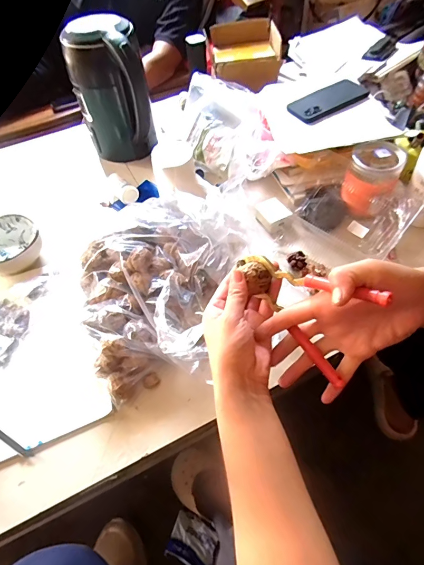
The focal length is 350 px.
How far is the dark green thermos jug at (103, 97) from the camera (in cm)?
67.9
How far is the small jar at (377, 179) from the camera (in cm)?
60.3
